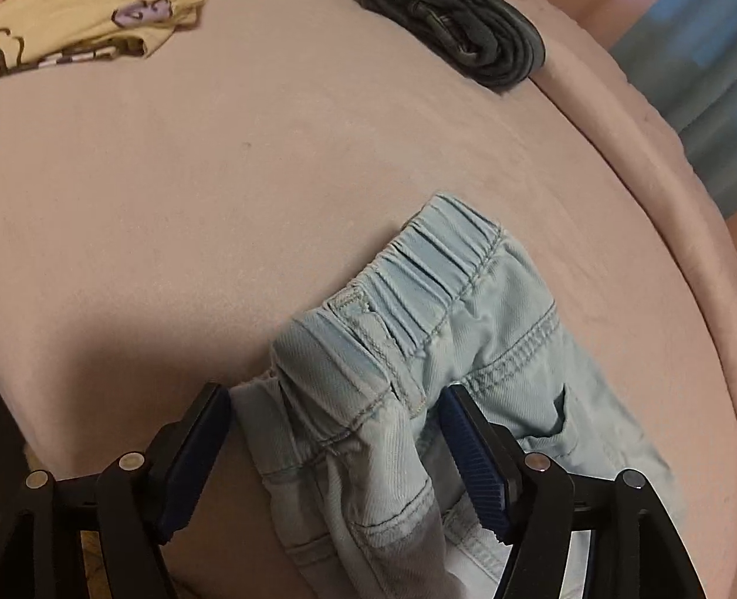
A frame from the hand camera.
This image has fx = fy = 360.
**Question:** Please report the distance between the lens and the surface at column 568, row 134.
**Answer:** 0.403 meters

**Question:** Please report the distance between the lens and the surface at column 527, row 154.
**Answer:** 0.293 meters

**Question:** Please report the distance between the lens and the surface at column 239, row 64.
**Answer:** 0.180 meters

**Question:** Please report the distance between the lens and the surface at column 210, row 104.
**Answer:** 0.156 meters

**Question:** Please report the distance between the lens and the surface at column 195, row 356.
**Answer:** 0.109 meters

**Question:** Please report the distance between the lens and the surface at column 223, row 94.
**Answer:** 0.163 meters

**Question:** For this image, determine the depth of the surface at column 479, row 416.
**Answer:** 0.095 meters

